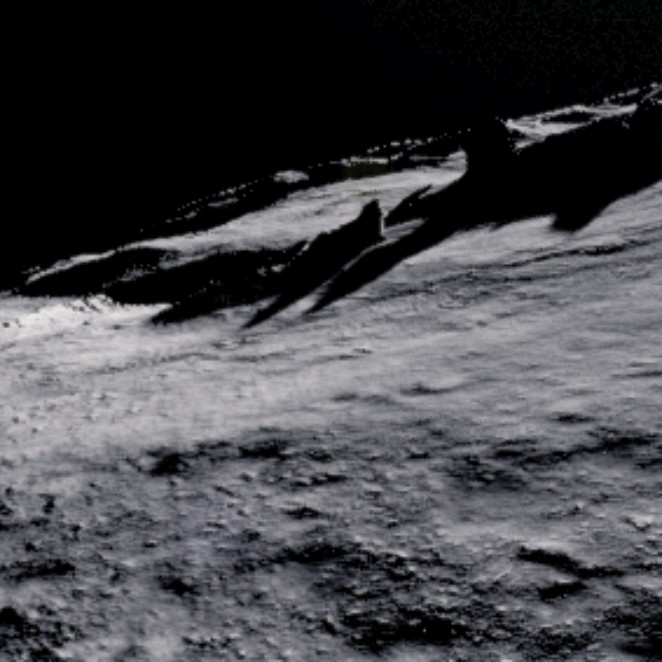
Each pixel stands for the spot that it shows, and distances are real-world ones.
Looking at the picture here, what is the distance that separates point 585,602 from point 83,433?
12953 millimetres

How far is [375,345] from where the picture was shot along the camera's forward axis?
19.3m

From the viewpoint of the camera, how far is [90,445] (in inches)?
632

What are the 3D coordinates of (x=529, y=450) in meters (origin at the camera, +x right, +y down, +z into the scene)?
(2.70, 1.65, 10.40)

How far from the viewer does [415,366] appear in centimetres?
1623

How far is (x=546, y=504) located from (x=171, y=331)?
79.8 ft

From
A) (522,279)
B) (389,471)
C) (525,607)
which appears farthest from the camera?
(522,279)

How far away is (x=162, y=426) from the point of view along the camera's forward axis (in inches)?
636

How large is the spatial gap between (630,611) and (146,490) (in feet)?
27.0

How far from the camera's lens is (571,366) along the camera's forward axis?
44.2 feet

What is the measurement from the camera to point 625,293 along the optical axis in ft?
57.6

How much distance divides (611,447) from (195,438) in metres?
8.05

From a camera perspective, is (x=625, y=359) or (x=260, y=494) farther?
(x=625, y=359)

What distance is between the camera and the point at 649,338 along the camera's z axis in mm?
13980

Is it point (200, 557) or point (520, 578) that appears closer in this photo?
point (520, 578)

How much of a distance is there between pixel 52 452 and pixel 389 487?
9008 millimetres

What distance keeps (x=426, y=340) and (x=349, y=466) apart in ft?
24.3

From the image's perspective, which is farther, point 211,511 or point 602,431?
point 211,511

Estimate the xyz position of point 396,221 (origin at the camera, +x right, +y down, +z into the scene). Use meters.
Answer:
(4.03, -6.91, 47.78)

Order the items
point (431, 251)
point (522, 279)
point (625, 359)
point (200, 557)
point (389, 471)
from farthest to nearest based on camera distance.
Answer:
1. point (431, 251)
2. point (522, 279)
3. point (625, 359)
4. point (389, 471)
5. point (200, 557)

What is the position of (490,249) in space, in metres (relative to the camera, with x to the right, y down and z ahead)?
(6.24, -3.21, 30.10)

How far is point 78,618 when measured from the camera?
29.7 ft

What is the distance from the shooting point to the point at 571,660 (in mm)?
6369
